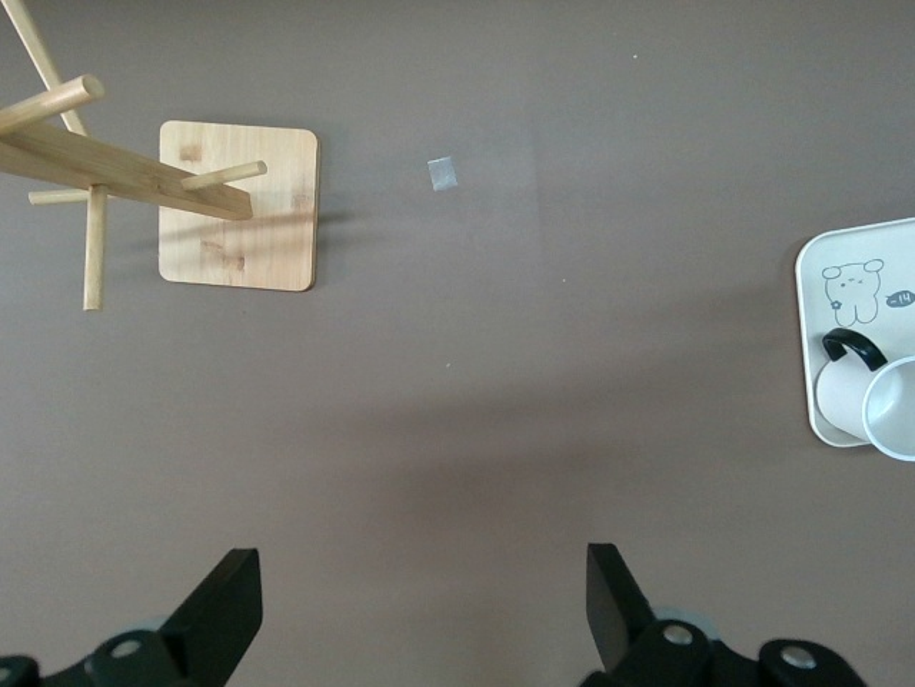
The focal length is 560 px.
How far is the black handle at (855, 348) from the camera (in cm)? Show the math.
Actual size ≈ 5.7 cm
Edges: (822, 340), (883, 355)
Size in pixels = √((883 − 822)² + (355 − 340)²) = 63 px
Distance from the camera = focal length × actual size / size in pixels = 560 × 5.7 / 63 = 50.7 cm
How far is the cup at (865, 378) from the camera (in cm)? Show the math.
Actual size ≈ 9.4 cm
Edges: (865, 337), (865, 441)
Size in pixels = 441 − 337 = 104 px
Distance from the camera = focal length × actual size / size in pixels = 560 × 9.4 / 104 = 50.6 cm
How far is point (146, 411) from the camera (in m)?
0.595
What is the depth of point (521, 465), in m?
0.584
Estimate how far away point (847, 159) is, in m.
0.533
